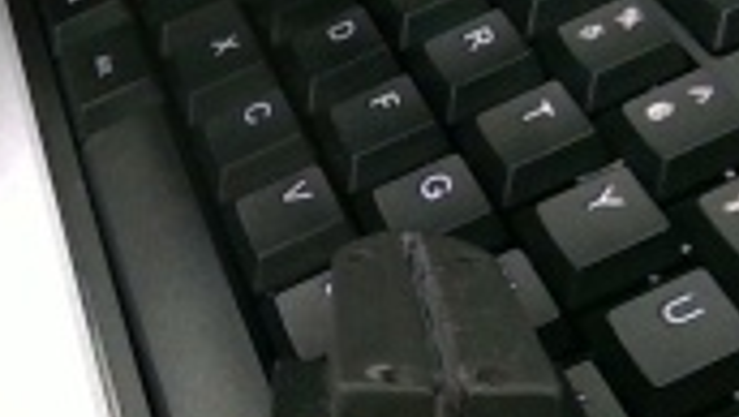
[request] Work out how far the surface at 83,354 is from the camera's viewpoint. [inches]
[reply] The camera is 6.0 inches from the surface at 83,354.
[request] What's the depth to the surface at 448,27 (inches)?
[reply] 6.3 inches.
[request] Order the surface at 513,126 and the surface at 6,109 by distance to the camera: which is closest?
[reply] The surface at 513,126 is the nearer one.
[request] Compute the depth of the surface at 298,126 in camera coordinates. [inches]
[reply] The camera is 6.0 inches from the surface at 298,126.
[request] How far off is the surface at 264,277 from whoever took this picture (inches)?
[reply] Its depth is about 5.4 inches.
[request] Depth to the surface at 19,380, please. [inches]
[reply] Roughly 6.0 inches.
